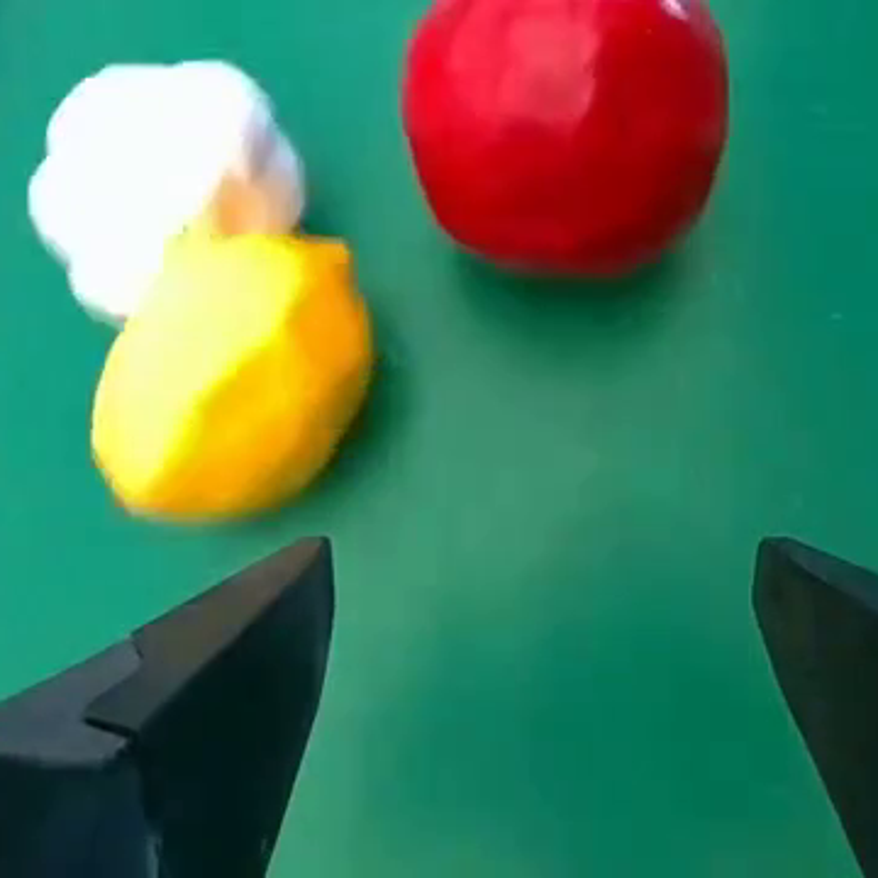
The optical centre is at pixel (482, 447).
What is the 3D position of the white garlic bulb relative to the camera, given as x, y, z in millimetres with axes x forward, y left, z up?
169, 69, 62
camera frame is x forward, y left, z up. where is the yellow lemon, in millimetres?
157, 49, 14
